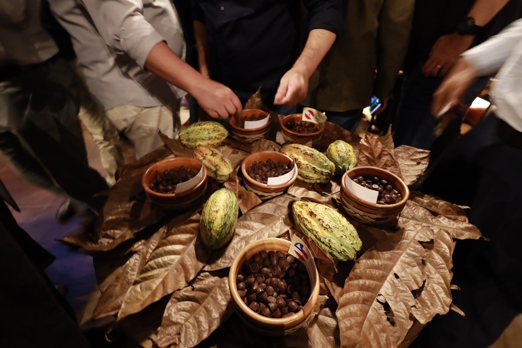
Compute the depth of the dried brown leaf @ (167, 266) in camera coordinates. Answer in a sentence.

The dried brown leaf @ (167, 266) has a depth from the camera of 58.6 centimetres.

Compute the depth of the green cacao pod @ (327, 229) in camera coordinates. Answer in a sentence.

The green cacao pod @ (327, 229) has a depth from the camera of 58.7 centimetres.

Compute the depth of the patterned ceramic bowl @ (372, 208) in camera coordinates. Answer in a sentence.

The patterned ceramic bowl @ (372, 208) has a depth from the camera of 61.0 centimetres.

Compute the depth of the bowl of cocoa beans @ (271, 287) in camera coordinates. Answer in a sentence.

The bowl of cocoa beans @ (271, 287) has a depth from the camera of 53.0 centimetres.

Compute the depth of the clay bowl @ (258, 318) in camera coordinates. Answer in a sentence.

The clay bowl @ (258, 318) has a depth from the camera of 45.7 centimetres.

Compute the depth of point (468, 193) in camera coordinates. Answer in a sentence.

Point (468, 193) has a depth from the camera of 72.2 centimetres.

